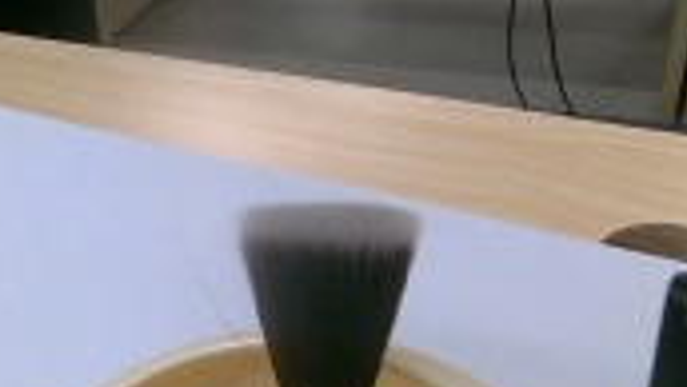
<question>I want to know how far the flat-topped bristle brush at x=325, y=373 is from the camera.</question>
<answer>12.6 cm</answer>
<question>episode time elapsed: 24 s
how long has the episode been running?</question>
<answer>The episode has been running for 24 s.</answer>
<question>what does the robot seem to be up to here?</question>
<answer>probably handling or approaching a brush</answer>
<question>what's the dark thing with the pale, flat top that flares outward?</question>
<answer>a brush</answer>
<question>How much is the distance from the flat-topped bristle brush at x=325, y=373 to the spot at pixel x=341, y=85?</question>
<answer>33.3 cm</answer>
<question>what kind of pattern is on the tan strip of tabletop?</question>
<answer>light wood grain</answer>
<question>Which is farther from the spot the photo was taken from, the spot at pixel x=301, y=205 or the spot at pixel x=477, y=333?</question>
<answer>the spot at pixel x=301, y=205</answer>
